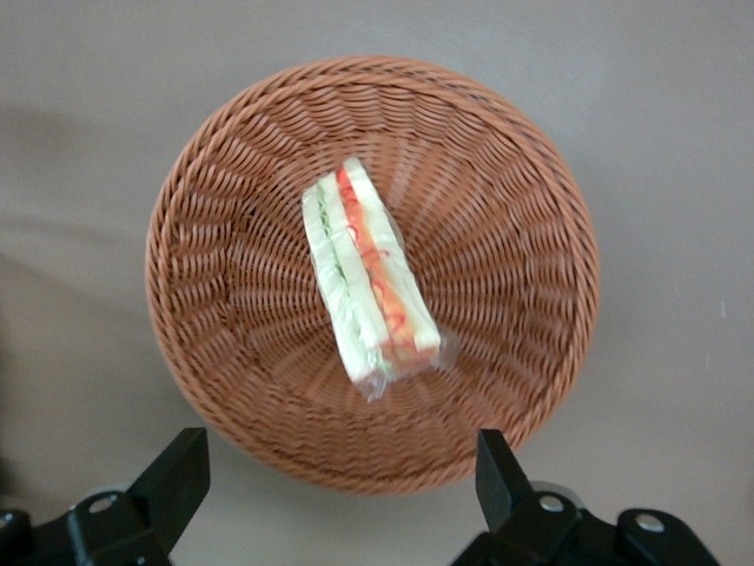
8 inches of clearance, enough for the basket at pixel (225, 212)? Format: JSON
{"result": false}
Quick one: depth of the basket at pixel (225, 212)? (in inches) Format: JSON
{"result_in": 12.4}
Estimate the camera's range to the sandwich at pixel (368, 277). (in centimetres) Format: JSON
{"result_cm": 23.6}
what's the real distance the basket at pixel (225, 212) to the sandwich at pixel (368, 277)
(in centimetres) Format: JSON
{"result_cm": 13.7}
